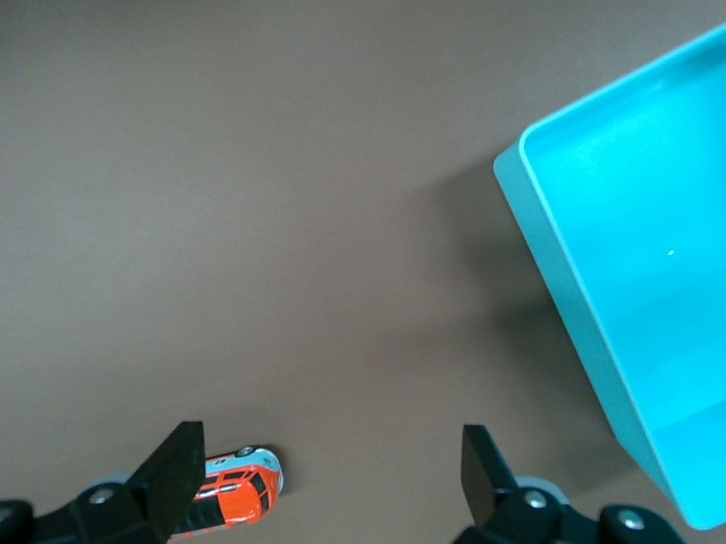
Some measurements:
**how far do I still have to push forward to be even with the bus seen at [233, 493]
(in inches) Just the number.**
7.4

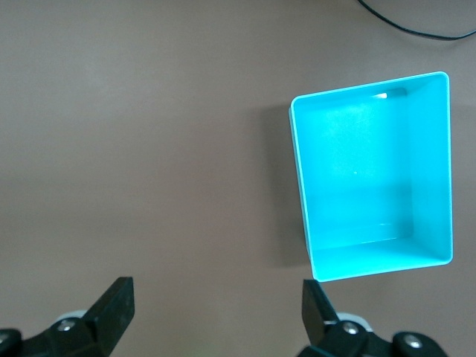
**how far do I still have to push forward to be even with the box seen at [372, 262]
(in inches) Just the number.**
13.6

